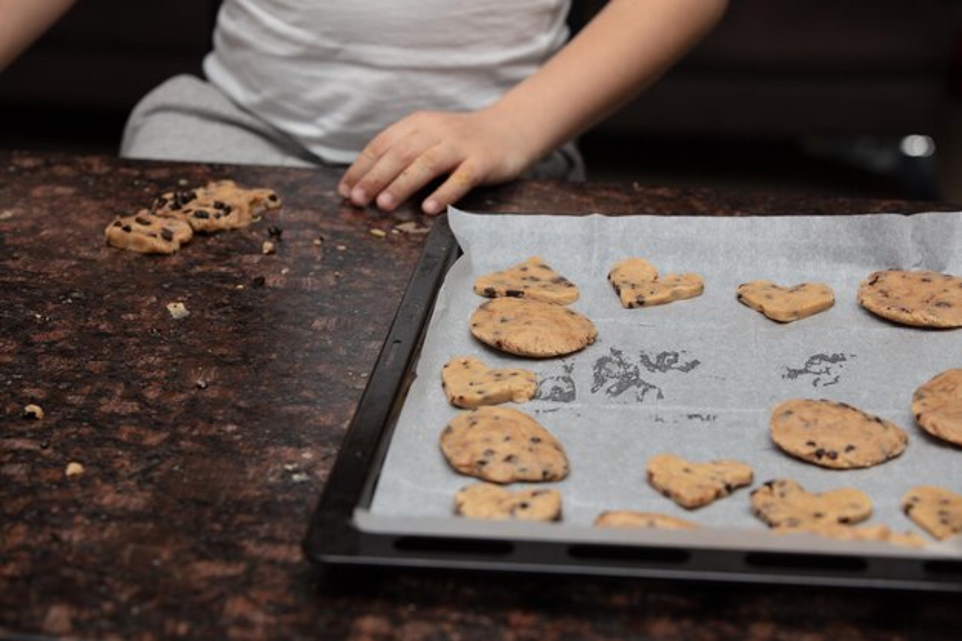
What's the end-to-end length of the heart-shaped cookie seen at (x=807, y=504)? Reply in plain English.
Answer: Probably 6.2 cm.
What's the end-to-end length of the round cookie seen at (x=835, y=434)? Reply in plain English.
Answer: I'd guess 7.6 cm.
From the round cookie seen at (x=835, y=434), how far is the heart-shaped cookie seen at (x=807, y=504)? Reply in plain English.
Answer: I get 7.6 cm.
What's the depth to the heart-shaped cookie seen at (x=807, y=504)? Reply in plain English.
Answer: Close to 103.2 cm.
